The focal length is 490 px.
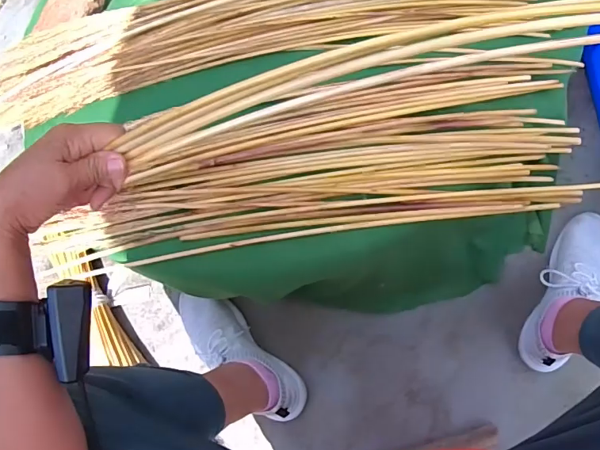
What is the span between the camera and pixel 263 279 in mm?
597

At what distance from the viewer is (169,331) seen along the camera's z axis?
2.627ft

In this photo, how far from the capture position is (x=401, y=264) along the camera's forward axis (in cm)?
62.3

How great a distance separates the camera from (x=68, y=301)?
0.314 meters

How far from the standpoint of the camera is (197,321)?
73.9 centimetres

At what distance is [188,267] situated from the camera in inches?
23.50

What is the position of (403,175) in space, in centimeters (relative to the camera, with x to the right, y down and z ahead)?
(11.6, -5.7, 54.5)

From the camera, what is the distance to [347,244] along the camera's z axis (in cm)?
56.7

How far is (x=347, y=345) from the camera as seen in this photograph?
74.1 cm

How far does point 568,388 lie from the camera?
637mm

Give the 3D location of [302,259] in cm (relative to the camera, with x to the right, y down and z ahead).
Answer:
(0.3, 4.0, 57.5)
